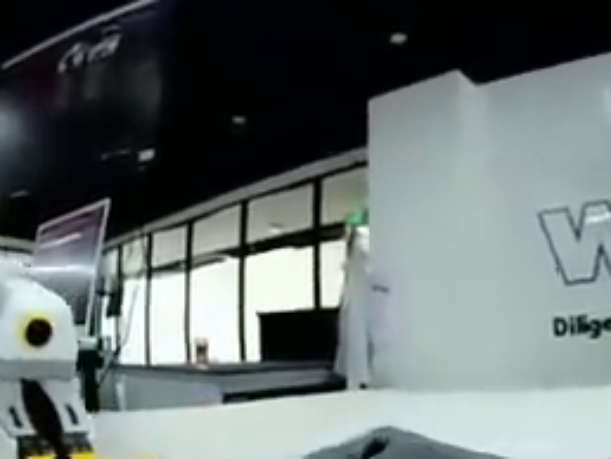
Work out how far the surface at (226, 346) is from the camera's viewpoint. Use cm.
approx. 521 cm
How far does the surface at (159, 282) lie from the point of view of this shot? Use cm.
approx. 632 cm
Which of these two is further from the camera: the surface at (67, 261), the surface at (403, 311)?
the surface at (403, 311)
What's the camera's distance to the surface at (363, 280)? Use cm.
approx. 300 cm
What depth would a depth sensor at the camera report for the surface at (429, 176)? Use cm.
approx. 307 cm
What's the depth to the surface at (441, 384)? Use cm.
approx. 283 cm
Measure how far the surface at (441, 384) and the surface at (363, 280) are from each other. Use cm.
approx. 79 cm
